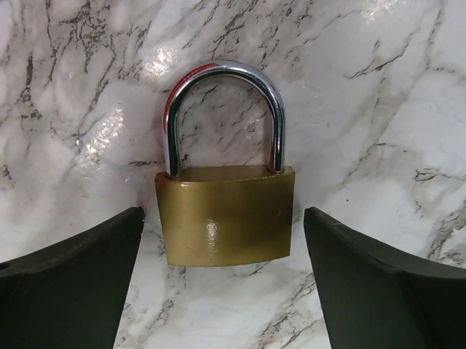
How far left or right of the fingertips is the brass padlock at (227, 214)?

0.3 cm to the right

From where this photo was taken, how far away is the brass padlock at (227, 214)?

roughly 13.6 cm

